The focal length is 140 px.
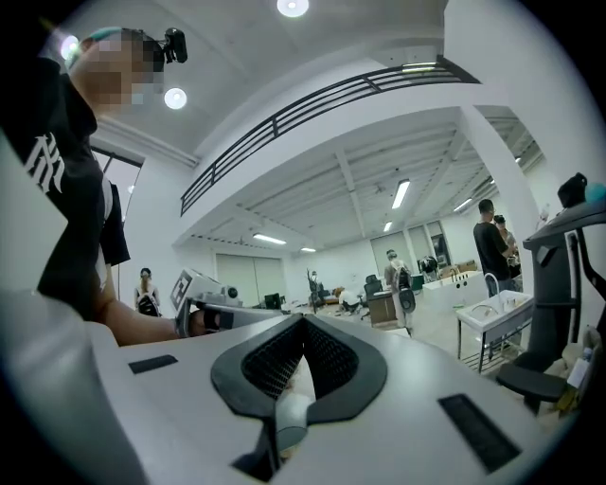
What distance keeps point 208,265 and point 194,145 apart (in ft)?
10.626

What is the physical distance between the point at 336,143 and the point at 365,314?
4073 millimetres

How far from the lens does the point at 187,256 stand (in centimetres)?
286.9

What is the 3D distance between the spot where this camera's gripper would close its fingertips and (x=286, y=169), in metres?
1.668

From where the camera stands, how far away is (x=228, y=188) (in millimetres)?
1800

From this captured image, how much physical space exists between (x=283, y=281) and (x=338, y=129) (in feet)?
19.642

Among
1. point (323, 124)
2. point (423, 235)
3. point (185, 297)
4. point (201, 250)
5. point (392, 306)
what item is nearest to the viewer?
point (185, 297)

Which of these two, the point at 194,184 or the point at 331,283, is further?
the point at 331,283

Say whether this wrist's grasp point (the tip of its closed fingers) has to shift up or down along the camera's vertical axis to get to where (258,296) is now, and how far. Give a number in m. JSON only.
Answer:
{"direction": "down", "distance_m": 1.784}

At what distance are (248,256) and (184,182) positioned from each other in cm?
301.8

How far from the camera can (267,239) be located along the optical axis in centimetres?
358.6

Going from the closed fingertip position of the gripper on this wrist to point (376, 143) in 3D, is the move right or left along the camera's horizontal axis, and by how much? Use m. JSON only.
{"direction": "right", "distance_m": 0.940}

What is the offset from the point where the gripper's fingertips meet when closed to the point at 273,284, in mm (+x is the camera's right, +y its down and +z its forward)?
(-1210, 1542, 5536)

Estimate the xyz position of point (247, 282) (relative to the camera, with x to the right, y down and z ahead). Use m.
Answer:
(-1.852, 1.245, 4.522)

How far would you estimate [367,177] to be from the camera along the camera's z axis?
2157 millimetres

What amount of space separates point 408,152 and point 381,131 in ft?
3.138

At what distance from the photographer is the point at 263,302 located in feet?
16.184

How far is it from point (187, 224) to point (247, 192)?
1.598 m

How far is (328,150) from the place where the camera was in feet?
4.286

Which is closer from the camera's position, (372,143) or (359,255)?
(372,143)

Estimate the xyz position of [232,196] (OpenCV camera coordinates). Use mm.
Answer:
(-940, -652, 1737)

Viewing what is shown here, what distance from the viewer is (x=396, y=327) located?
92.73 inches

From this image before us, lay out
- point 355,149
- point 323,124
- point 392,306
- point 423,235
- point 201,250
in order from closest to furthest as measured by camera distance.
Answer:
point 323,124 → point 355,149 → point 392,306 → point 201,250 → point 423,235

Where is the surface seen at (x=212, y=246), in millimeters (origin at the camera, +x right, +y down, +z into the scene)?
(-2506, 34, 3580)

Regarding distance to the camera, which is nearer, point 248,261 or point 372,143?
point 372,143

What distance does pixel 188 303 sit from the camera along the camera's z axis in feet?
0.526

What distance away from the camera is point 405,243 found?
4.860 metres
